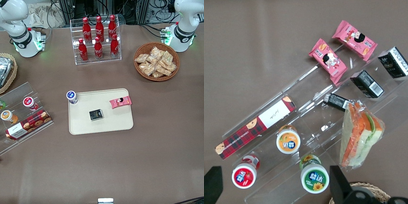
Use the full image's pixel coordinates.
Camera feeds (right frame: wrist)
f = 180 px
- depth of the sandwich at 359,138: 359 millimeters.
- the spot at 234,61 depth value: 559 millimeters.
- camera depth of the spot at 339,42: 587 millimeters.
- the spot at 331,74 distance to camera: 524 millimeters.
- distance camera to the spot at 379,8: 594 millimeters.
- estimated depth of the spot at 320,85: 587 millimeters.
